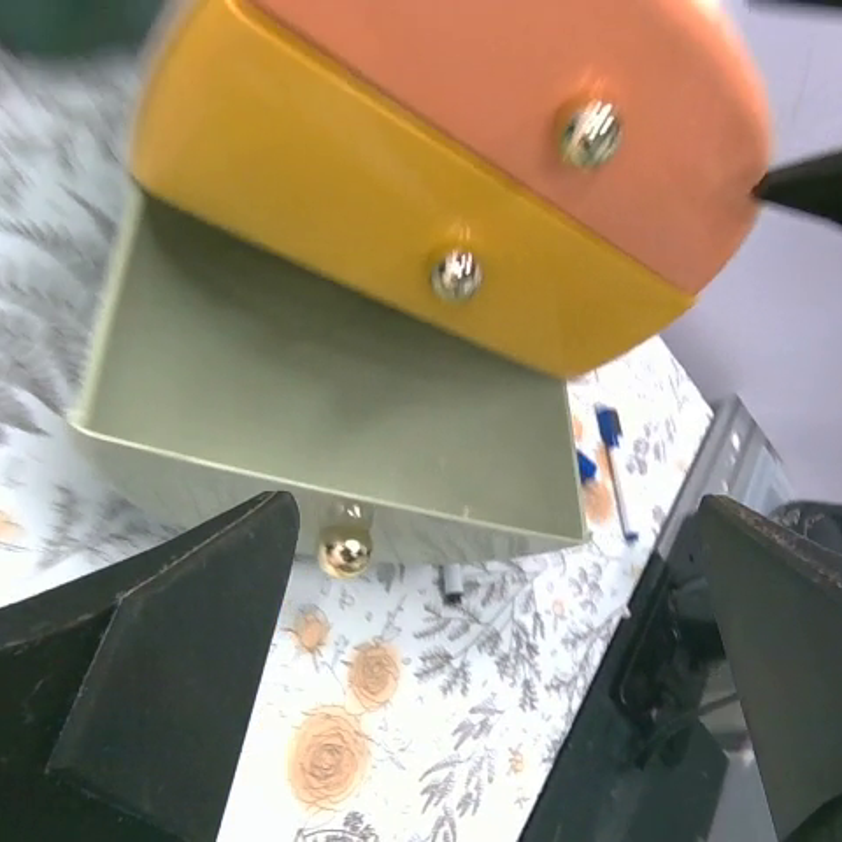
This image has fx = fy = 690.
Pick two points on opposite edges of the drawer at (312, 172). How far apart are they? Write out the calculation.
Actual size ≈ 21.5 cm
Edges: (153, 68), (600, 362)
Size in pixels = sqrt((600 - 153)^2 + (362 - 68)^2) = 535 px
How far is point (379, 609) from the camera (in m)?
0.343
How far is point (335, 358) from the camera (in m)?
0.353
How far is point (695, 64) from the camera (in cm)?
21.1
